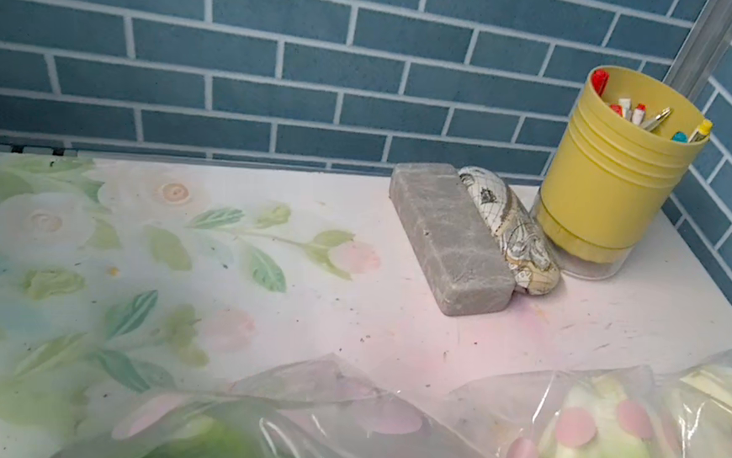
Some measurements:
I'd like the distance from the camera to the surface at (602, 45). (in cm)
63.9 centimetres.
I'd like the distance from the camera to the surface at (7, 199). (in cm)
48.5 centimetres.
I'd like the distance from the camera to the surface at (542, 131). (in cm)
69.6 centimetres.
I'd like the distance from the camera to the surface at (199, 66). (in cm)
58.0 centimetres.
